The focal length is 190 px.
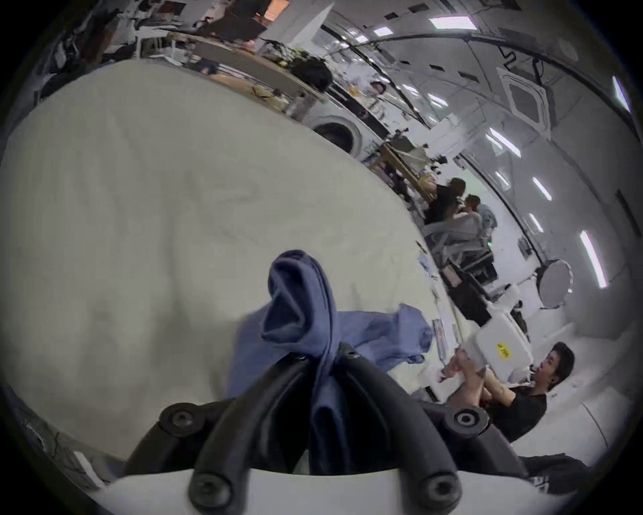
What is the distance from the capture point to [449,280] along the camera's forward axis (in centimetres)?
26.1

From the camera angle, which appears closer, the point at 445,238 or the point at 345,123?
the point at 345,123

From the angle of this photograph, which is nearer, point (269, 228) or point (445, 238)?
point (269, 228)

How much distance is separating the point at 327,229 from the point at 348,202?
21.2 cm

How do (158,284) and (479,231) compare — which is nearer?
(158,284)

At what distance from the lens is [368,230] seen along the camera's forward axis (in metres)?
0.592

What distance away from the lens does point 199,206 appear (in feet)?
0.800

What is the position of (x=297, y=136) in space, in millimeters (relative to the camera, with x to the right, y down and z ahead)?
(-97, -477, 648)

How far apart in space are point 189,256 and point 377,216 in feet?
2.211

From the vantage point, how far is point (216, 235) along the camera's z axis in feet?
0.804

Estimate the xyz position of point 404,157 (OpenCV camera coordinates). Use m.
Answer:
(0.683, -0.829, 1.340)

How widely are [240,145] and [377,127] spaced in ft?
3.719

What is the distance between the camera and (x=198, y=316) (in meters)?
0.182

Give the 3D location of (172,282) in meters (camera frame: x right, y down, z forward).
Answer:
(-0.173, 0.028, 0.177)

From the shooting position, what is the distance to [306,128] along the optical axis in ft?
2.646

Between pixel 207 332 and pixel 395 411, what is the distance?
20.4 centimetres

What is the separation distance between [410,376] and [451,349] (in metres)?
0.439

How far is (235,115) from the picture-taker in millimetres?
440

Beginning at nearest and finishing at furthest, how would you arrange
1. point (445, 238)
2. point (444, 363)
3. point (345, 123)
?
point (444, 363)
point (345, 123)
point (445, 238)

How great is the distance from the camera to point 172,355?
141 millimetres

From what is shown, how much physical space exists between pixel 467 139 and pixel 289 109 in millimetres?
6876

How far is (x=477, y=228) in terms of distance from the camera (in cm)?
110.6

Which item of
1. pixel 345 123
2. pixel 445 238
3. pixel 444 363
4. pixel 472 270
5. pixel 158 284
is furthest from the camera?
pixel 472 270
